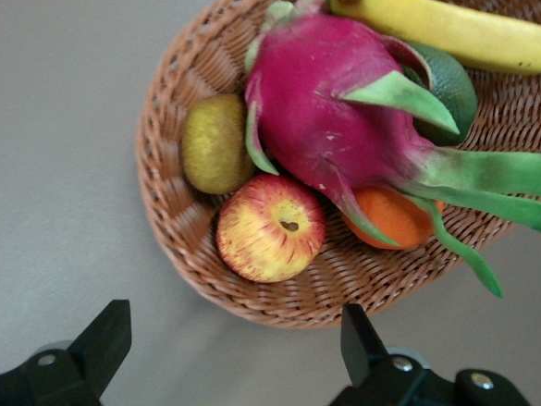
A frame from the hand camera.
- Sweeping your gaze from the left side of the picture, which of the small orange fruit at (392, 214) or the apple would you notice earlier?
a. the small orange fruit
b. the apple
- b.
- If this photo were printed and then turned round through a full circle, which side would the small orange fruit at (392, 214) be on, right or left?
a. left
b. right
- b.
